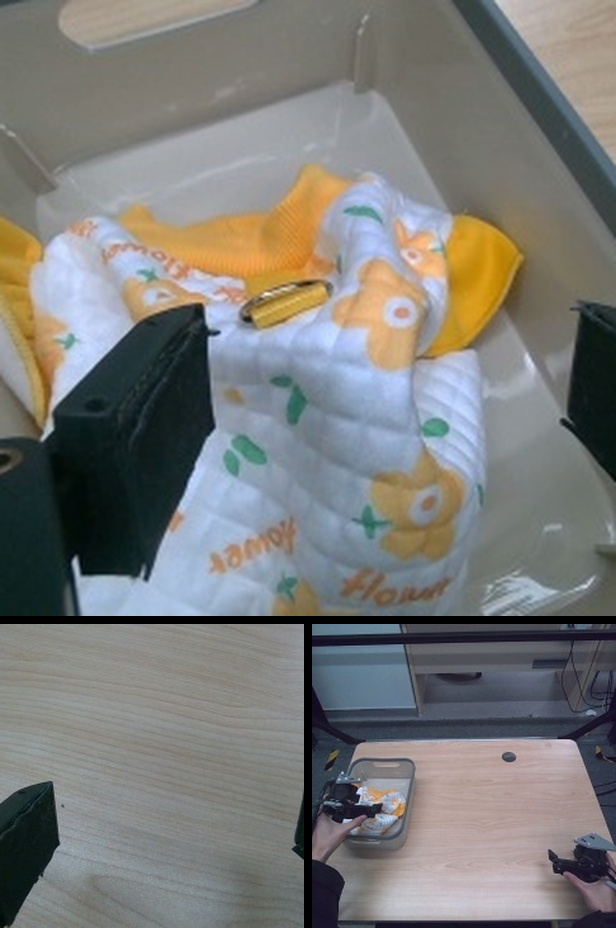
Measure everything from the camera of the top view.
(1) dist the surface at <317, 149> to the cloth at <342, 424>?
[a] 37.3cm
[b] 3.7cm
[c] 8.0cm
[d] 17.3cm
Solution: d
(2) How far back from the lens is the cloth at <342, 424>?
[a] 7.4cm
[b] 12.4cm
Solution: b
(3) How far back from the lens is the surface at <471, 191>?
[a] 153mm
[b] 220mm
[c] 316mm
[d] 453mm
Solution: b
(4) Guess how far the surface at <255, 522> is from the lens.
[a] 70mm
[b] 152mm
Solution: b
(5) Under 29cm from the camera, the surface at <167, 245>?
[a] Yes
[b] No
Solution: a
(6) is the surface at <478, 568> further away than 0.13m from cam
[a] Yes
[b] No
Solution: a
